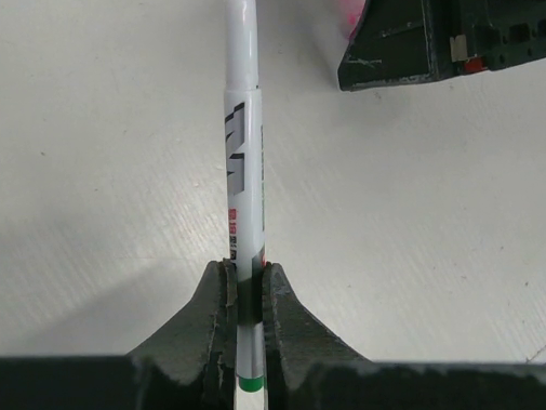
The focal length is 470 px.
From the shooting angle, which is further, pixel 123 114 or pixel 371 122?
pixel 371 122

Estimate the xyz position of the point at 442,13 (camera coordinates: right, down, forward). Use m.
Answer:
(0.067, -0.076, 0.188)

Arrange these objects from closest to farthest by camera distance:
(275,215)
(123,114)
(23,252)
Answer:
(23,252) < (123,114) < (275,215)

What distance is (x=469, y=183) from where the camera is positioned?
0.293 m

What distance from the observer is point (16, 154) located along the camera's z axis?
0.204 m

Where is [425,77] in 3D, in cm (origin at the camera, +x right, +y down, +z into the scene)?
(6.4, -5.4, 20.1)

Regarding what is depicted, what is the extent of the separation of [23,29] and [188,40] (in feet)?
0.251

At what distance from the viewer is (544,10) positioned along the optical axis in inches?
7.34

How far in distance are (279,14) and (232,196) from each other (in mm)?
159

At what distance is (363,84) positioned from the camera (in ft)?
0.796

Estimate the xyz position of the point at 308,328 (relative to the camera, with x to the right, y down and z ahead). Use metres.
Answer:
(0.007, 0.025, 0.094)

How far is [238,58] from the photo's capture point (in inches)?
4.90

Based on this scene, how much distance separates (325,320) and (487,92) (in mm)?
181

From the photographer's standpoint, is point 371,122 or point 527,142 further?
point 527,142

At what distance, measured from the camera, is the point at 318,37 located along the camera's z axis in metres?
0.265

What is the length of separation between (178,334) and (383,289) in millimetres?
191

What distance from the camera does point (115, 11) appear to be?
22.6cm

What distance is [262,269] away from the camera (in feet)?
0.449

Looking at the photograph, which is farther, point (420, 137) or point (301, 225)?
point (420, 137)

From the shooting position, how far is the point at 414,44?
0.209 meters

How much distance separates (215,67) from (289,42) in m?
0.046

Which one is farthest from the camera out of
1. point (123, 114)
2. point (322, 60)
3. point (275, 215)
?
point (322, 60)

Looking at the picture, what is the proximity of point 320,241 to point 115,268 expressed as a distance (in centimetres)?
10.6
